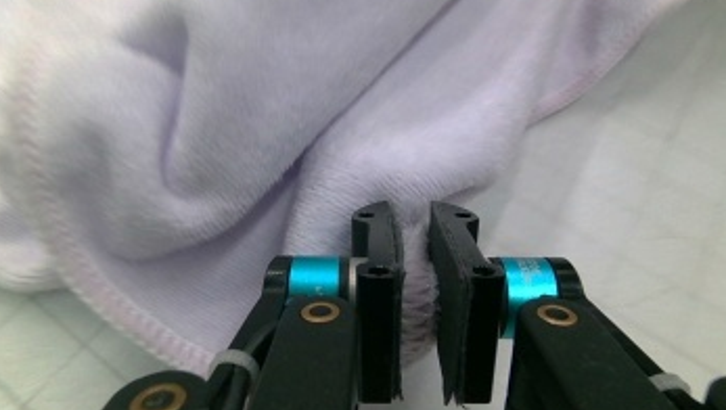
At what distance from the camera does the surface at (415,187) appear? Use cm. 12.0 cm
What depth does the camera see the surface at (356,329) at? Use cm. 6.7 cm
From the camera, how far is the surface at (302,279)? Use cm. 8.3 cm
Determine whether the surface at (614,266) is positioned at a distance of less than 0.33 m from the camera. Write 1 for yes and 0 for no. 1
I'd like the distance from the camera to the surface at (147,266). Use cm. 10.8 cm
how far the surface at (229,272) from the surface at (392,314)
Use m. 0.057 m
